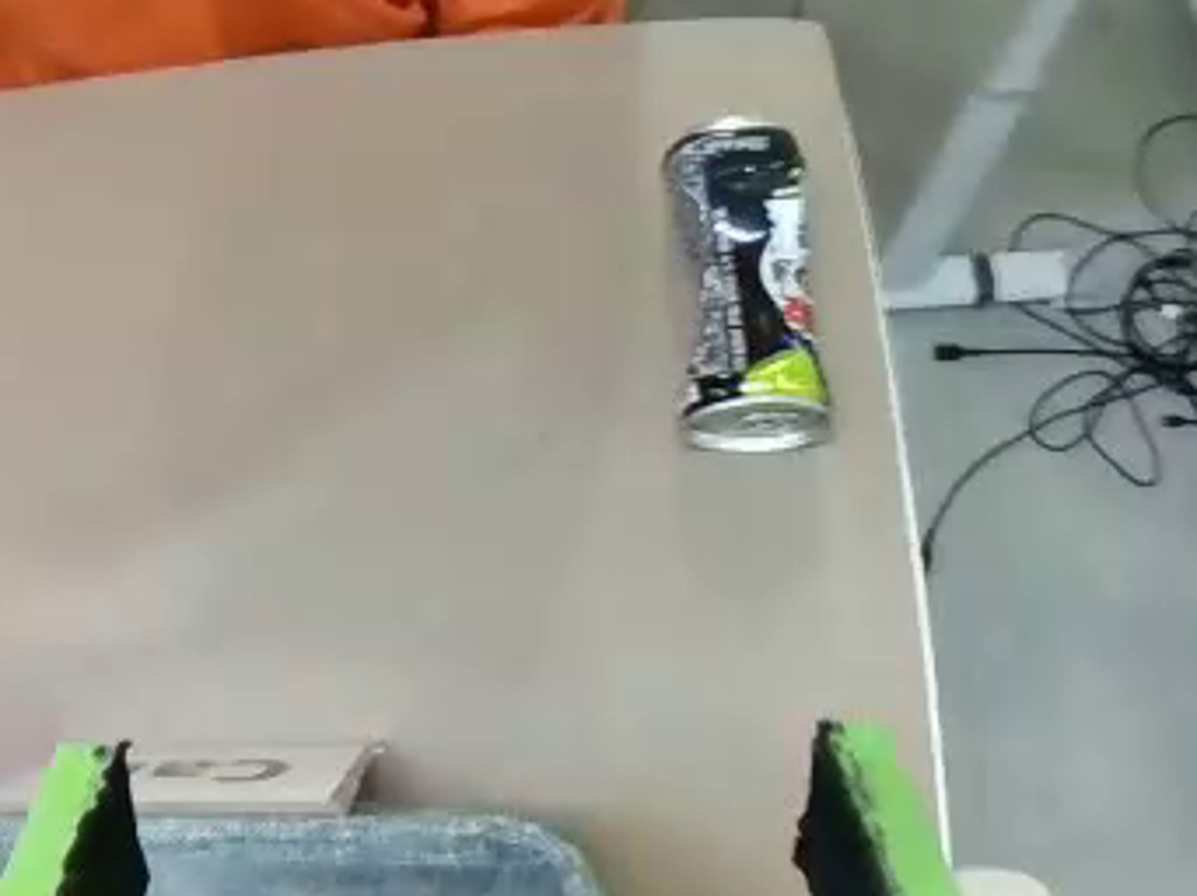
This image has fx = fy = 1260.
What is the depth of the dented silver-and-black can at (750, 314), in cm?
43.9
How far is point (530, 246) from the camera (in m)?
0.472
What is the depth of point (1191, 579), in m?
1.244
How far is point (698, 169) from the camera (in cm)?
42.7
